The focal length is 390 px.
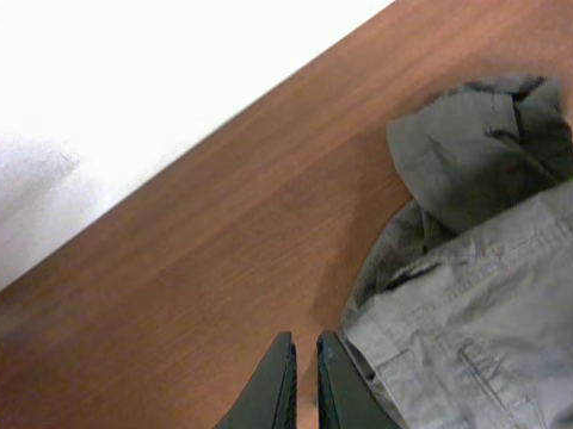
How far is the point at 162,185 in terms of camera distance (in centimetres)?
63.4

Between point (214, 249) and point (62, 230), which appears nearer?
point (214, 249)

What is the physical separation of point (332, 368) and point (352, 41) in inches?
23.39

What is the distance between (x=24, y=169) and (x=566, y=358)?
2.097ft

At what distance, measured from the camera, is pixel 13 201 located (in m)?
0.546

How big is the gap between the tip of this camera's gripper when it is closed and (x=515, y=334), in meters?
0.340

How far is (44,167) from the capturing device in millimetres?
522

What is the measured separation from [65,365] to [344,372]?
68.0 centimetres

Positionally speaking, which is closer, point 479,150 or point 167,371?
point 479,150

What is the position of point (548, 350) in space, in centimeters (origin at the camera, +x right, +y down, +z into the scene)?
(24.1, 12.6, 33.9)

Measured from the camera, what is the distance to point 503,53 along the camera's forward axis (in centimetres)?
50.1

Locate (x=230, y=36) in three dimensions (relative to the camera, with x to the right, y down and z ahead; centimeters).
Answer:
(-6.9, -22.6, 49.4)

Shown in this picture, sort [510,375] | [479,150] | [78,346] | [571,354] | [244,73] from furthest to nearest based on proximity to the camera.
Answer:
[78,346], [244,73], [479,150], [510,375], [571,354]

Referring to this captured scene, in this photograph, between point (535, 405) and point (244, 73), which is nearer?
point (535, 405)

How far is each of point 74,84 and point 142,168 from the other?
188 mm

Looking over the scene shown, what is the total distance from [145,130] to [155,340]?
302mm

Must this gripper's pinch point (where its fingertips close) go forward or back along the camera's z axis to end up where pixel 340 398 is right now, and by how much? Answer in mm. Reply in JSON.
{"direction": "back", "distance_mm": 30}

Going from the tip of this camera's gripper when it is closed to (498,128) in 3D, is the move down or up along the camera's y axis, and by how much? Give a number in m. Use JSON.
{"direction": "up", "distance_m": 0.133}

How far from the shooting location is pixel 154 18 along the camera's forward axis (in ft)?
1.405

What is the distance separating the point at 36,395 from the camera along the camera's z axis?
620 millimetres

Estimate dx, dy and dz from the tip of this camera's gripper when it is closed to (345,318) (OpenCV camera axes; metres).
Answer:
(0.068, 0.094, 0.376)

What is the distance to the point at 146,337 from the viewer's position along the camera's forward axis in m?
0.579

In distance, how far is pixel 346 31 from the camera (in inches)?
23.05

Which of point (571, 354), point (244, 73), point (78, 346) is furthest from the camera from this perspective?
point (78, 346)

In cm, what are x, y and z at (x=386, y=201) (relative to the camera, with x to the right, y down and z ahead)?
(13.3, -1.7, 50.8)

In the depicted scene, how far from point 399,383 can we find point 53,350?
0.539 m

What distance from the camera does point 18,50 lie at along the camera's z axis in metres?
0.390
